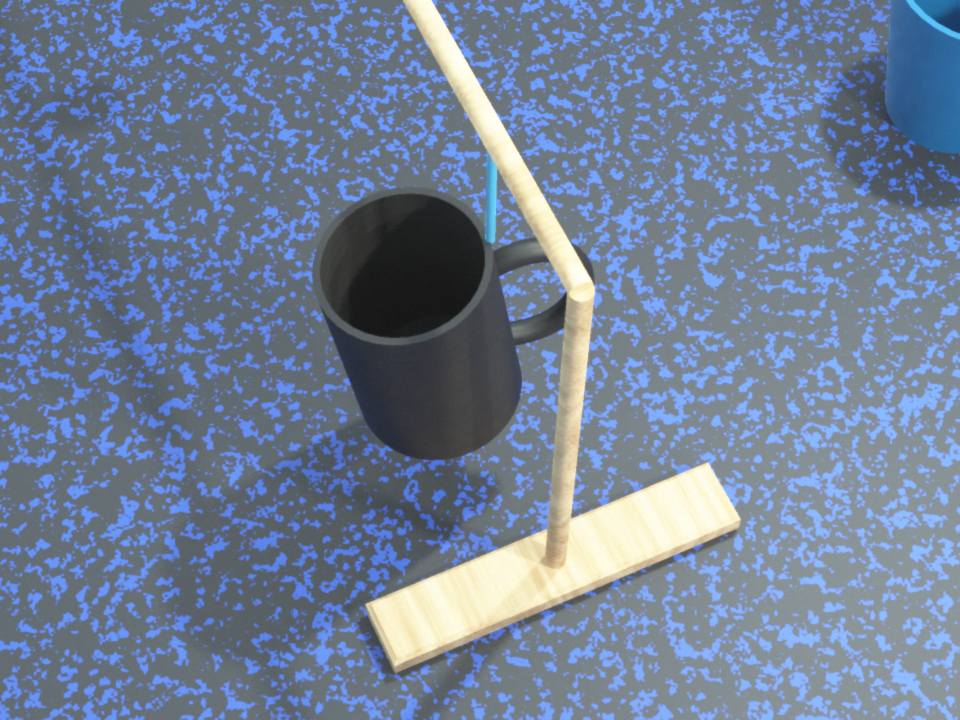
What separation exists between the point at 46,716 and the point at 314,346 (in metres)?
0.203

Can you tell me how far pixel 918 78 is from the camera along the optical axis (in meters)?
0.973

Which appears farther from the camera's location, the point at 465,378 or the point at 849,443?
the point at 849,443

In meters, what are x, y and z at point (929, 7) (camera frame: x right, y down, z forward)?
(0.213, -0.167, 1.015)

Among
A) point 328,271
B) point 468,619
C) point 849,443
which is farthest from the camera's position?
point 849,443

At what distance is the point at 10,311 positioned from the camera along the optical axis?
0.967 metres

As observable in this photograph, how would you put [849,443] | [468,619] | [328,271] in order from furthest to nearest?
[849,443] → [468,619] → [328,271]

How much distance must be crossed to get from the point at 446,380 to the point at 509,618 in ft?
0.410

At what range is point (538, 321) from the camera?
2.825ft

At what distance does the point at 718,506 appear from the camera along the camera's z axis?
907 millimetres

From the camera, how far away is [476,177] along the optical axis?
3.301 ft

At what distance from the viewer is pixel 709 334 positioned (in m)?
0.964

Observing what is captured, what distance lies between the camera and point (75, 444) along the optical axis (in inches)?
36.73

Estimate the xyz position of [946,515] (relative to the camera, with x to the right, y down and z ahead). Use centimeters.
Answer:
(20.1, 6.7, 92.0)

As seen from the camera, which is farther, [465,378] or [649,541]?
[649,541]

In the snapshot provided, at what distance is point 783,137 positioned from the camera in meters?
1.020

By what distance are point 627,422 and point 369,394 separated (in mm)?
154

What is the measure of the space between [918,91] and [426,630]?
1.114 ft

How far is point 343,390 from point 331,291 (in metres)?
0.131

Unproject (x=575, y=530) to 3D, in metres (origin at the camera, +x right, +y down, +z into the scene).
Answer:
(0.040, 0.072, 0.901)

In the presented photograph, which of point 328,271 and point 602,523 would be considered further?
point 602,523

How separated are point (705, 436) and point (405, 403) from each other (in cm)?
17.1

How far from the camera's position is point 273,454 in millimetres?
931
